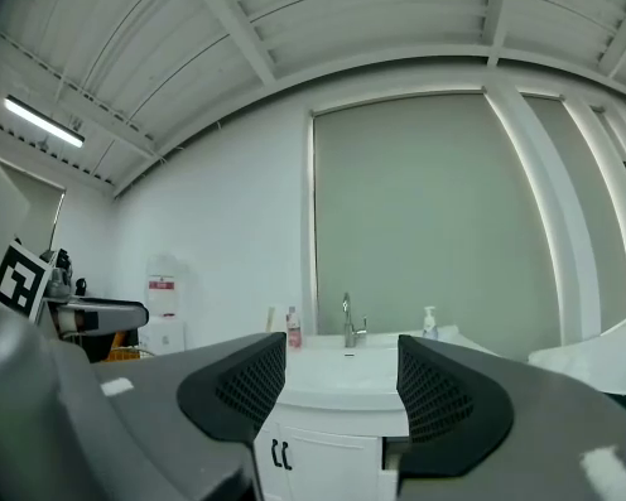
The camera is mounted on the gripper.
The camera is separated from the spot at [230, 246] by 126.0 cm.
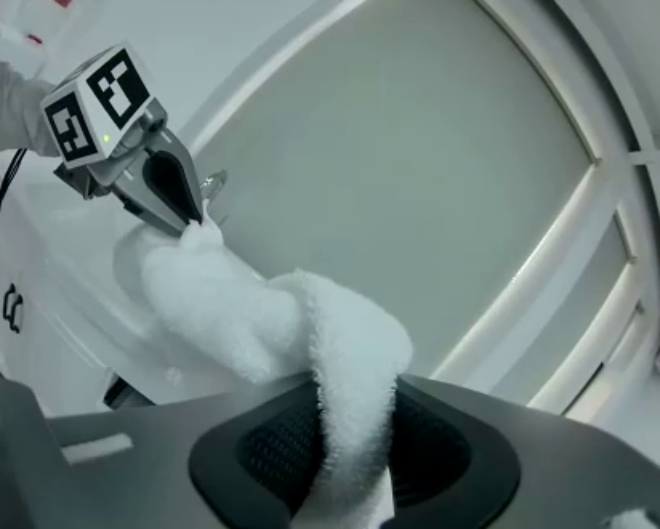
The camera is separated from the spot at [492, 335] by 100.3 cm.
